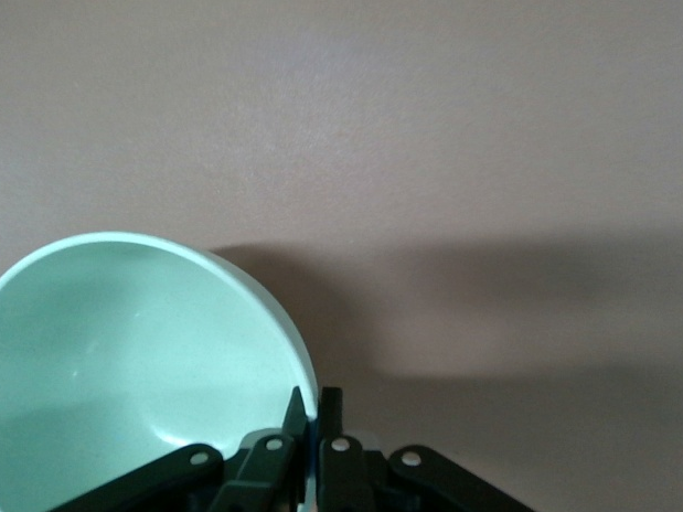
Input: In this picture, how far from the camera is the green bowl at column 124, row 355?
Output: 19.3 cm.
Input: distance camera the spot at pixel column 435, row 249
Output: 18.1 cm.
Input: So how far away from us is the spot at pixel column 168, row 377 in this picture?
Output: 19.8 cm.
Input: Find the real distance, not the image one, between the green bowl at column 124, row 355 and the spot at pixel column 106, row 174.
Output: 8.8 cm.
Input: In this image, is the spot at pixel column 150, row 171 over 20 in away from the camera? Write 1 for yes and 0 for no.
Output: 0
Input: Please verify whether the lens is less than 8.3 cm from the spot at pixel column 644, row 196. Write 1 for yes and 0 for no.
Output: 0
